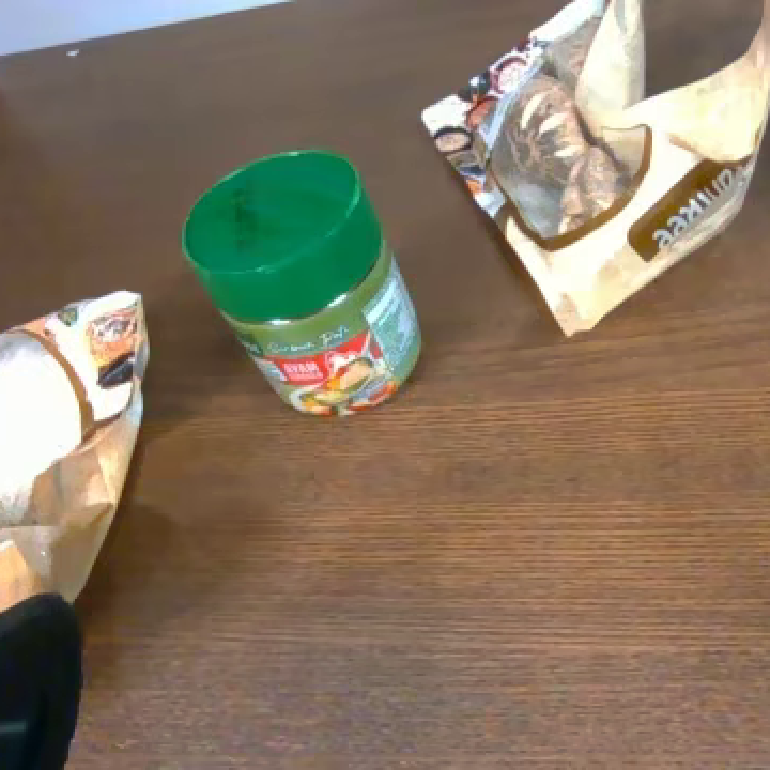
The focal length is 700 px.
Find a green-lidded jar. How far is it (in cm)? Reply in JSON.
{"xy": [287, 253], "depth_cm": 22.1}
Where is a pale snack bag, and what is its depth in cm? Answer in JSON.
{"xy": [602, 167], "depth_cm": 29.8}
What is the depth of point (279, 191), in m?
0.246
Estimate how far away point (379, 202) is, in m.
0.372
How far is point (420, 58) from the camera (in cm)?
46.4
